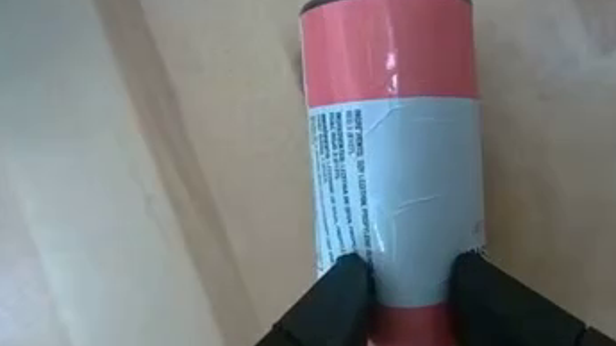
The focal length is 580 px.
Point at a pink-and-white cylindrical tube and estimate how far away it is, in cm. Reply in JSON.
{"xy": [384, 29], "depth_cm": 9.7}
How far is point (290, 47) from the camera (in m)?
0.130
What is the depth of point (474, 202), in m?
0.105
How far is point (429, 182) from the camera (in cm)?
10.0
